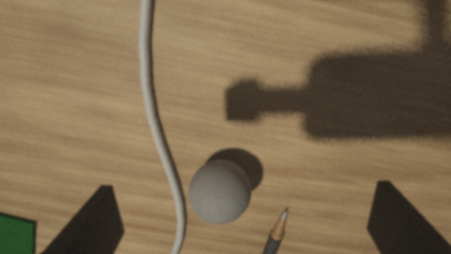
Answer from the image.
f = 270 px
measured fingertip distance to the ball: 0.065m.
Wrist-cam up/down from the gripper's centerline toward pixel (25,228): Down.
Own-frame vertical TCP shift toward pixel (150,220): Down.
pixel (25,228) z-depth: 0.209m.
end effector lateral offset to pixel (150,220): 0.071m left.
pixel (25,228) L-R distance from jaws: 0.169m left.
